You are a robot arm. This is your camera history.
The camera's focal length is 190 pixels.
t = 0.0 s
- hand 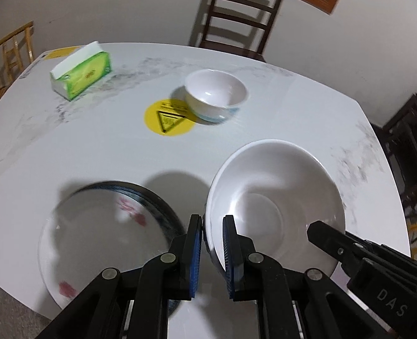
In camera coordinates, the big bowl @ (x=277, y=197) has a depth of 16.6 cm.
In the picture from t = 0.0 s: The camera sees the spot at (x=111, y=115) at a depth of 32.7 cm.
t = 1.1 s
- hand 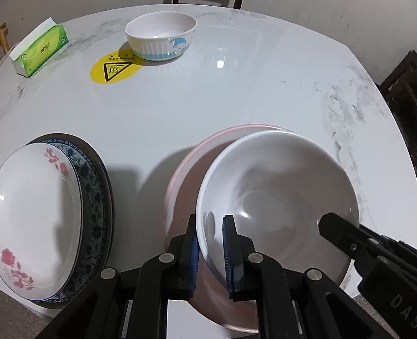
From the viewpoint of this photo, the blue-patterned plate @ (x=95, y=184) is 16.9 cm away.
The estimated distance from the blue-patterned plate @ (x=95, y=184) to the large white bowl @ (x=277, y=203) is 17.4 cm.
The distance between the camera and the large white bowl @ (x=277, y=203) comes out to 15.8 cm.
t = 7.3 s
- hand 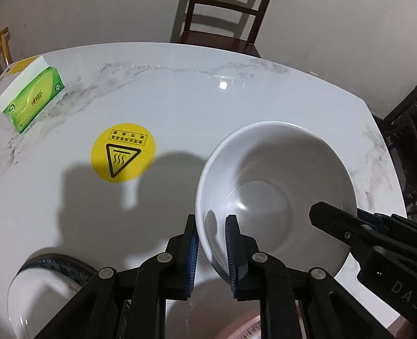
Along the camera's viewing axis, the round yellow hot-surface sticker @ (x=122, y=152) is 25.6 cm out.
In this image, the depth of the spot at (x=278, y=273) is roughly 6.5 cm.
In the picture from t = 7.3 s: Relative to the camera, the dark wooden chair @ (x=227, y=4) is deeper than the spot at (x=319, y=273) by 55.3 cm.
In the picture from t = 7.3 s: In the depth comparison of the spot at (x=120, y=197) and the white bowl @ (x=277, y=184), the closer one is the white bowl @ (x=277, y=184).
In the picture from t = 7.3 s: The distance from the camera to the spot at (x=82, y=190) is 22.0 cm.
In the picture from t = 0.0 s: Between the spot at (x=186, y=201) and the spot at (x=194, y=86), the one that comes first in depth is the spot at (x=186, y=201).
